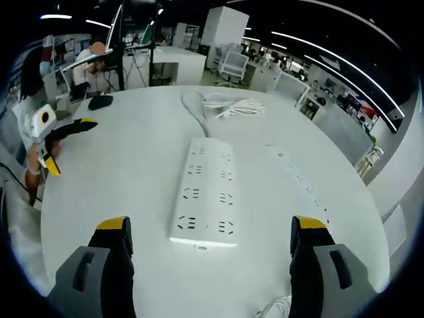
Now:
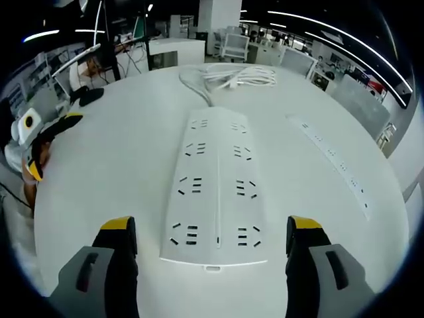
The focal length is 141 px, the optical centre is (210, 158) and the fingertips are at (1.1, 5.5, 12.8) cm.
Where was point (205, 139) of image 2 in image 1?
[202, 163]
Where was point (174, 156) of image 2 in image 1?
[177, 172]
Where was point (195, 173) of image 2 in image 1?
[194, 186]
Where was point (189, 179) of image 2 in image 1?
[191, 189]
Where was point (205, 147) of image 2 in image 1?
[202, 169]
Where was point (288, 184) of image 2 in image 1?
[257, 199]
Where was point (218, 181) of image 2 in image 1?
[209, 192]
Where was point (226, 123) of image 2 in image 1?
[217, 152]
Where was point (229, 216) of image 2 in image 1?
[214, 213]
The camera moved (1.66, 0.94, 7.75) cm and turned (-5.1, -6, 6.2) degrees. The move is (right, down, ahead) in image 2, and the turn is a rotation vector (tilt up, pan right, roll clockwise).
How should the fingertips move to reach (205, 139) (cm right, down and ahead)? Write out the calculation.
Same point in image 1: (202, 163)
Lens distortion: too large to triangulate
Depth ≈ 16.7 cm
Right of the camera = (x - centre x) * depth / focal length = (205 - 210) * 16.7 / 141 = -0.6 cm
Down from the camera = (y - centre y) * depth / focal length = (139 - 158) * 16.7 / 141 = -2.3 cm
Offset = (right, down, depth) - fingertips = (-0.6, -2.3, 16.7) - (1.1, 5.5, 12.8) = (-1.7, -7.8, 3.9) cm
Between the fingers? no
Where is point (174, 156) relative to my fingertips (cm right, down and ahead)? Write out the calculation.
Same point in image 1: (177, 172)
Lens distortion: small
Without the rotation = (177, 172) rotated by (5.1, 6, -6.2) degrees = (193, 162)
Shift in x = 193 - 174 = 19 px
Pixels from centre = 193 - 210 = -17 px
Depth = (focal length * move right - pixels from centre * move ahead) / shift = (141 * 1.66 - (-17) * 7.75) / 19 = (234.06 - (-131.75)) / 19 = 365.81 / 19 = 19.3 cm
Right of the camera ≈ -5.1 cm
Down from the camera ≈ -0.3 cm
Offset = (right, down, depth) - fingertips = (-5.1, -0.3, 19.3) - (1.1, 5.5, 12.8) = (-6.2, -5.8, 6.5) cm
Between the fingers? no
